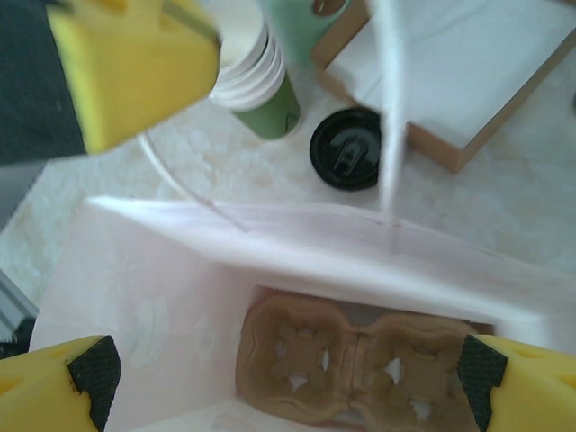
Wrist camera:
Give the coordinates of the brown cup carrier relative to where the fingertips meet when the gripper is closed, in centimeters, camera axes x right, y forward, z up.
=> [2.0, 25.0, -10.8]
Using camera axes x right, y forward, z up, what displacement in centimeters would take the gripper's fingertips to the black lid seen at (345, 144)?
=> [6.3, 30.3, 12.0]
